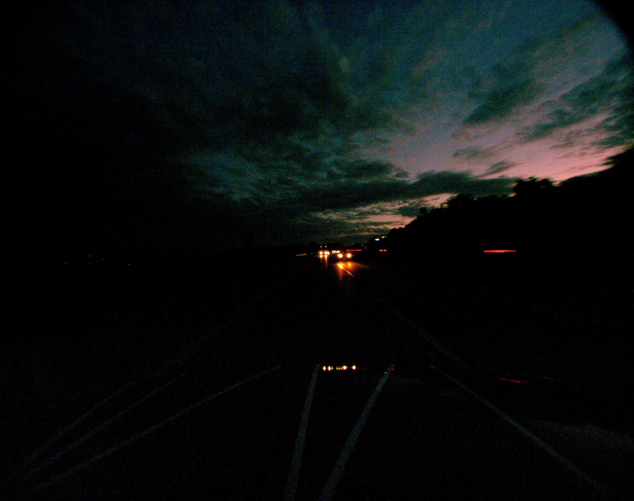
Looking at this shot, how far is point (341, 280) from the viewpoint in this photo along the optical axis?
39.1 ft

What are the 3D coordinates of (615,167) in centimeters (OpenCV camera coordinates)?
(3500, -1007, 2623)

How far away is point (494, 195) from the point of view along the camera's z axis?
5325cm

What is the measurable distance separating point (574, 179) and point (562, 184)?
170 centimetres

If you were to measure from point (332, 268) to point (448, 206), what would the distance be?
56038 mm

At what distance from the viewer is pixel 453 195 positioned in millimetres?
61967

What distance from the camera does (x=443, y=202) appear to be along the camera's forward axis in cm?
6470

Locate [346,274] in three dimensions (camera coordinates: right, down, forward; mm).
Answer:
(1907, 1427, 15141)

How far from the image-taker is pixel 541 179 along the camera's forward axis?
38.9 meters

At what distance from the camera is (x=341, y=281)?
11529mm

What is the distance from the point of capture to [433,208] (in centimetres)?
7762

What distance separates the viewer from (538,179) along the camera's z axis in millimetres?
40440

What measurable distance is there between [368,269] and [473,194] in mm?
58415

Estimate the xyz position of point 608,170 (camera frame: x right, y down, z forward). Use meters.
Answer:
(35.94, -10.16, 27.54)

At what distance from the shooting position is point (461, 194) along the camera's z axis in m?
62.0
